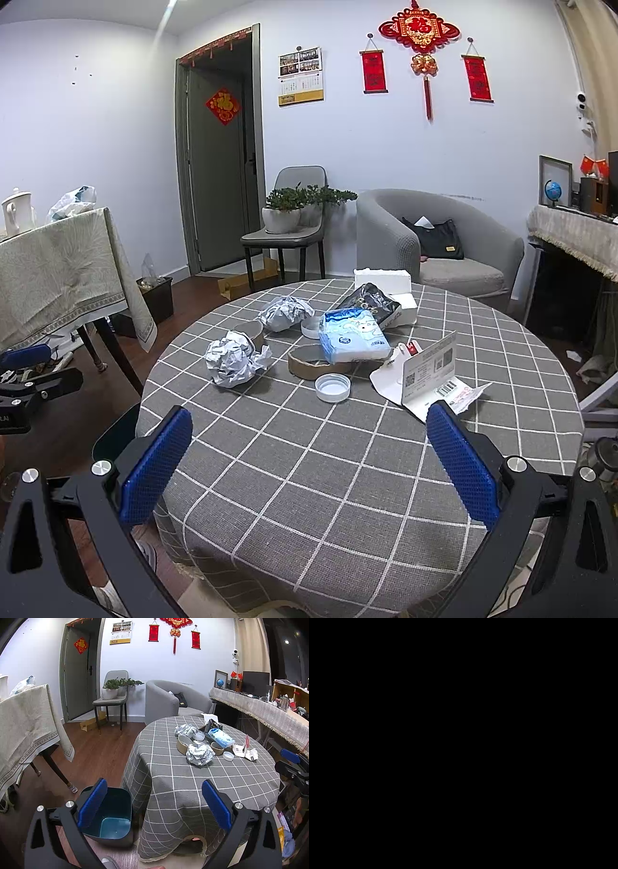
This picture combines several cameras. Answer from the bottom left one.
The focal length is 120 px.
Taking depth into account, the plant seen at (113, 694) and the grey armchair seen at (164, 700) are 2.4 ft apart.
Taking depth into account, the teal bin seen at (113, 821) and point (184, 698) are 5.1 ft apart.
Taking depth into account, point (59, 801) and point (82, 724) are 4.2 ft apart.
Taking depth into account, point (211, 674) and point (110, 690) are 5.0 ft apart.
